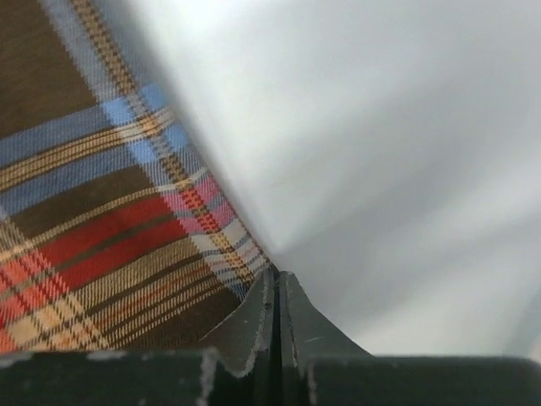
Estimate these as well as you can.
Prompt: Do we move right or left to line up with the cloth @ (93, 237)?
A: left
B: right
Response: A

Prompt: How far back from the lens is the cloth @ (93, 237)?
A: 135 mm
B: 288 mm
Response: A

